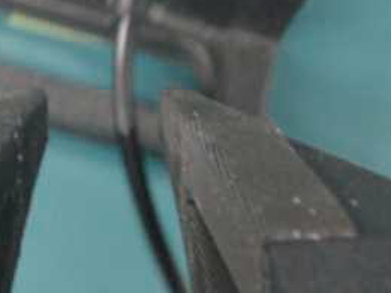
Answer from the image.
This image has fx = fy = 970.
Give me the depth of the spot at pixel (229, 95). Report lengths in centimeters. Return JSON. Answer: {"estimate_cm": 22.5}
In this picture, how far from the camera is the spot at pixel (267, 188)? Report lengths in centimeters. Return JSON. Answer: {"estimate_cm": 10.5}
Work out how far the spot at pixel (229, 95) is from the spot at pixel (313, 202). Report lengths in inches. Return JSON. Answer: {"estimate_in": 5.0}
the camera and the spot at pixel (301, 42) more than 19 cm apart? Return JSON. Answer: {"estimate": true}
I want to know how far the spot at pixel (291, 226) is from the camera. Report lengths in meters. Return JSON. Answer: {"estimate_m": 0.095}
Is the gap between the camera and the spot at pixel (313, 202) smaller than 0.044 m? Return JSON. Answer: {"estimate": false}
